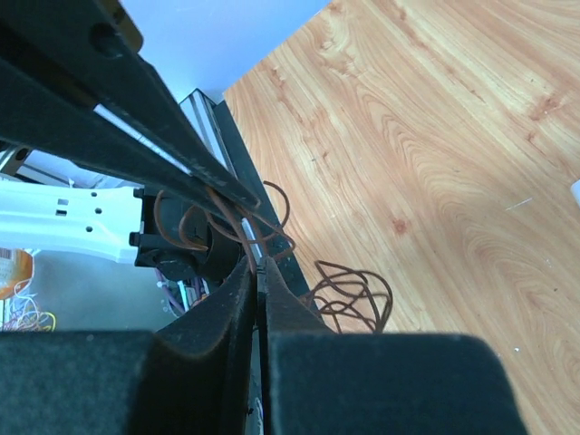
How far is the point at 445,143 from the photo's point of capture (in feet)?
1.316

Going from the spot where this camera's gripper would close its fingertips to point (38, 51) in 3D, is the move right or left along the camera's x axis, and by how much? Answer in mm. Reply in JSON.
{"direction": "left", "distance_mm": 49}

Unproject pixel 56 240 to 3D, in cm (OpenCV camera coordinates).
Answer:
(-20.3, 2.0, 32.8)

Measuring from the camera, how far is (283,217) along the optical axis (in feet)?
1.546

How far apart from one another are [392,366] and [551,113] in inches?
16.30

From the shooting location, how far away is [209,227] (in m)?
0.426

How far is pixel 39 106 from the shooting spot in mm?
97

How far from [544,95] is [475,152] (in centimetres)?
7.8

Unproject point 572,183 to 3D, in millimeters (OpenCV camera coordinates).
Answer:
(237, -29, 335)

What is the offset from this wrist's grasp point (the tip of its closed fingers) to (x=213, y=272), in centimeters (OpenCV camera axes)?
(-7.5, 4.3, 28.8)

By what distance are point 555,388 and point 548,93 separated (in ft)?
0.838

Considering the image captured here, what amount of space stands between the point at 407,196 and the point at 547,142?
0.129 m

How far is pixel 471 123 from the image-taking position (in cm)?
39.3

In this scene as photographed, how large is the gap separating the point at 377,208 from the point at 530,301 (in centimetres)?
15.9

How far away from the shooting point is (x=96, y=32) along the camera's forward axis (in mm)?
99

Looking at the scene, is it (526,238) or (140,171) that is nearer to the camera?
(140,171)

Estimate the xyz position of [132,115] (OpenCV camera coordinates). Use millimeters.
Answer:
(-47, -30, 114)

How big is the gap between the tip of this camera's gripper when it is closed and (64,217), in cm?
25.9

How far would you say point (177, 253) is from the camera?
363 millimetres

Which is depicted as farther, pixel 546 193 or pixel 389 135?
pixel 389 135

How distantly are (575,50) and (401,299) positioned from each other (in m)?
0.282

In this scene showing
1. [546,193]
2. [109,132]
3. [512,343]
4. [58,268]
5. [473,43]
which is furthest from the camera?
[58,268]

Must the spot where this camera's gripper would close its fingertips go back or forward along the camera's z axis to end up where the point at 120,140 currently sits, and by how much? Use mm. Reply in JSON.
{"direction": "back", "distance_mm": 34}

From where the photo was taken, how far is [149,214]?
360mm

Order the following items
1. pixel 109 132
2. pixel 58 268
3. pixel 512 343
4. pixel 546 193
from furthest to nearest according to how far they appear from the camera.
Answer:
1. pixel 58 268
2. pixel 546 193
3. pixel 512 343
4. pixel 109 132

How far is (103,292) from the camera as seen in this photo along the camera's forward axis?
587mm

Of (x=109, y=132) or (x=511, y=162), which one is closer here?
(x=109, y=132)
